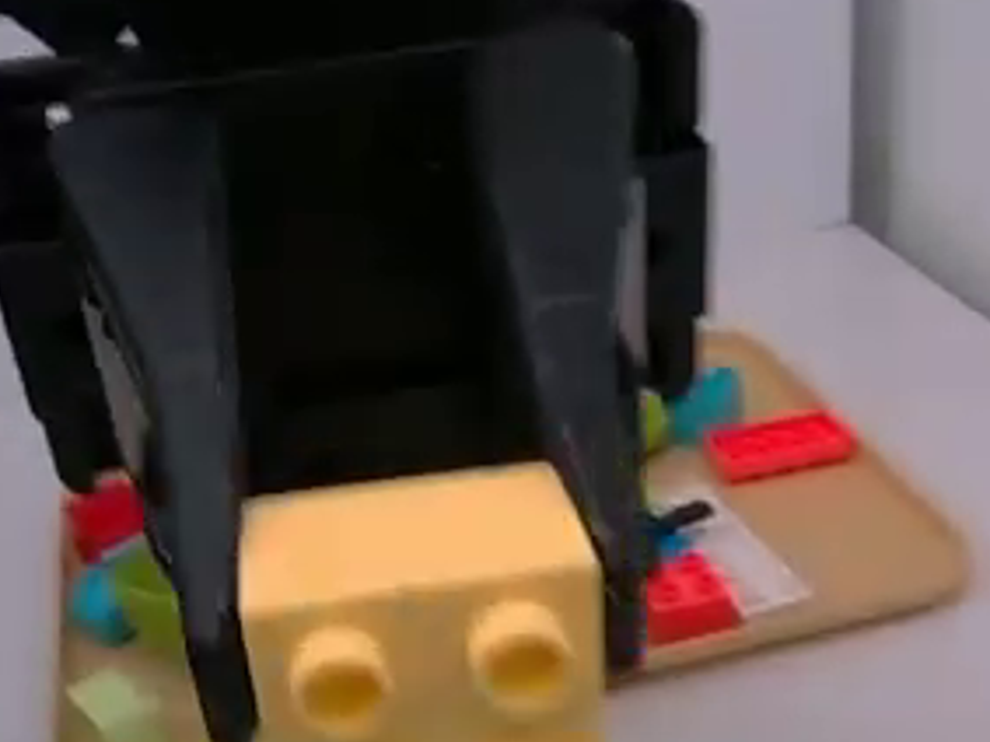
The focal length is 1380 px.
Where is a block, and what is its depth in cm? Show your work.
Position in the image: (425, 628)
Edges: (261, 704), (601, 654)
Size in pixels = sqrt((601 - 261)^2 + (704 - 654)^2) = 344 px
Real size: about 2.9 cm
Distance = focal length * real size / size in pixels = 1380 * 2.9 / 344 = 11.6 cm
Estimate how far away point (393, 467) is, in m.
0.191
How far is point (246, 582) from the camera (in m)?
0.118
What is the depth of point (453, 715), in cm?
12.1
